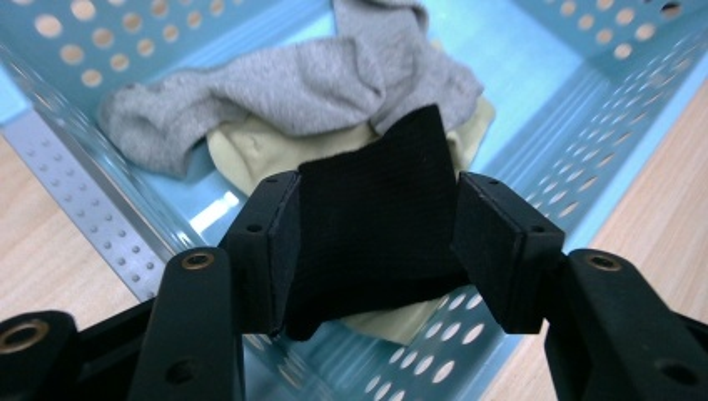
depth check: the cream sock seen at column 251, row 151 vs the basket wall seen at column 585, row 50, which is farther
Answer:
The basket wall is further.
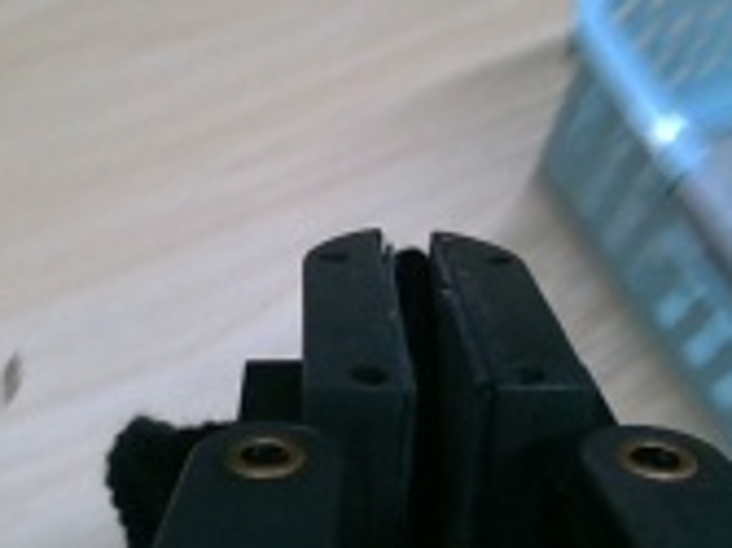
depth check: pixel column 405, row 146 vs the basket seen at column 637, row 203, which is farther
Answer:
Pixel column 405, row 146 is further.
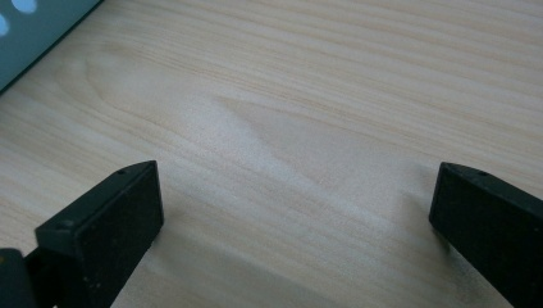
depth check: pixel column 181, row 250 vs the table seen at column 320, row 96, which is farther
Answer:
The table seen at column 320, row 96 is further.
